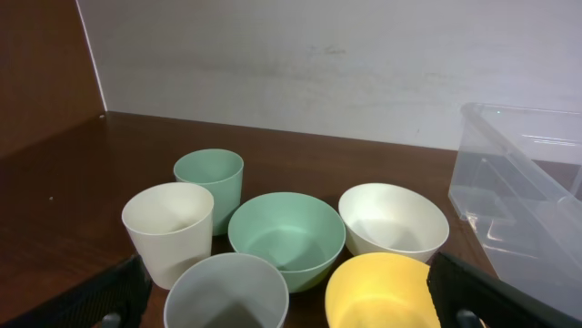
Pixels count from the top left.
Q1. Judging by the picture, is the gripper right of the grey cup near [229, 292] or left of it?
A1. Right

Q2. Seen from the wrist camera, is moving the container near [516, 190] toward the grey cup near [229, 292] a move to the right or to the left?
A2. Left

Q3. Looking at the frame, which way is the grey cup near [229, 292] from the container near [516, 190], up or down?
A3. Down

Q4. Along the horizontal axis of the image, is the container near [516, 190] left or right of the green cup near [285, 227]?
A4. Right

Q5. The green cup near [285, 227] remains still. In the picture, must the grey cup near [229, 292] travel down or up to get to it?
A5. Up

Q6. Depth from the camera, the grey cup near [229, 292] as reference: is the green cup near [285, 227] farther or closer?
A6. Farther

